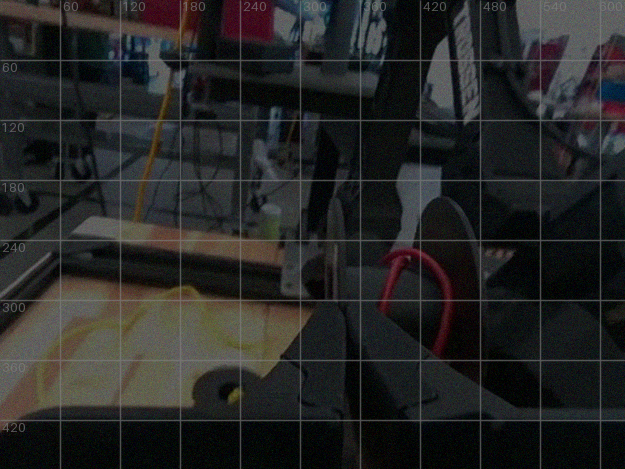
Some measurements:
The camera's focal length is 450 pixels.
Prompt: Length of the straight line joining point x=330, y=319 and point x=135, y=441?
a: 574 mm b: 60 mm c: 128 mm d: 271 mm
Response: b

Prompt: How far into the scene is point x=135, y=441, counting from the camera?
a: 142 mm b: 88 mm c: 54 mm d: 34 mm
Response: d

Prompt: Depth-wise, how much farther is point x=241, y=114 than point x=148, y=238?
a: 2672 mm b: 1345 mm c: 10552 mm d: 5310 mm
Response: b

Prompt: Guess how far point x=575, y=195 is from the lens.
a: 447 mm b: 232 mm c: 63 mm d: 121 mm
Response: b

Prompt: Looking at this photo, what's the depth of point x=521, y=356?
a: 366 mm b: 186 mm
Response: b

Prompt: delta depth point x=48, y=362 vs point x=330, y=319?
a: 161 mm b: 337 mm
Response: b

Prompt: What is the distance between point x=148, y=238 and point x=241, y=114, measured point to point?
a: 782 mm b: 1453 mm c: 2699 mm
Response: b

